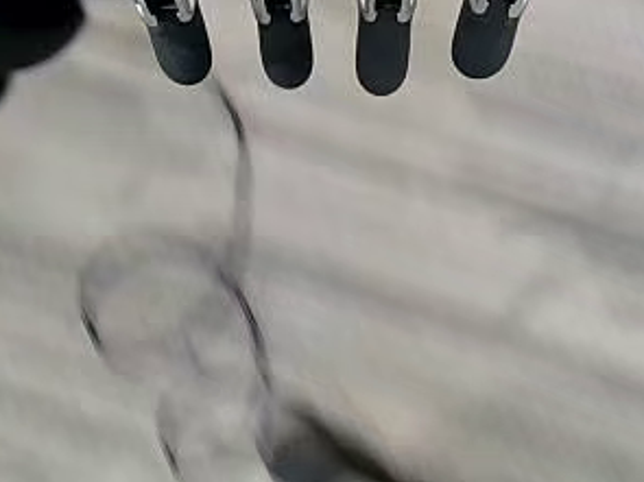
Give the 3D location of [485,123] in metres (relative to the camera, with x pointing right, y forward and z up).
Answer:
(0.154, 0.645, 0.112)

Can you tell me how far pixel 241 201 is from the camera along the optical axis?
66.8cm

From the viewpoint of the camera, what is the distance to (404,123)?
655mm

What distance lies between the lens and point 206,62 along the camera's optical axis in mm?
172

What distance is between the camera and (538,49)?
647 millimetres

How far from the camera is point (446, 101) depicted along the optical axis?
2.140 ft

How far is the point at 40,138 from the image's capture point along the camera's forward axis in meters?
0.71

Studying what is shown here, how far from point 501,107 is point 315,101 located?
17.7cm

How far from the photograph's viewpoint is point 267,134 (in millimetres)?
674

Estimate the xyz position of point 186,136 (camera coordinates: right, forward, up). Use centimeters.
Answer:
(-13.6, 68.6, 10.5)

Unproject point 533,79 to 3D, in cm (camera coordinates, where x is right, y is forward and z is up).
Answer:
(19.9, 64.4, 15.2)

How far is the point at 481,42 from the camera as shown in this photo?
0.501 ft

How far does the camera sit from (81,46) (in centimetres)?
71.4
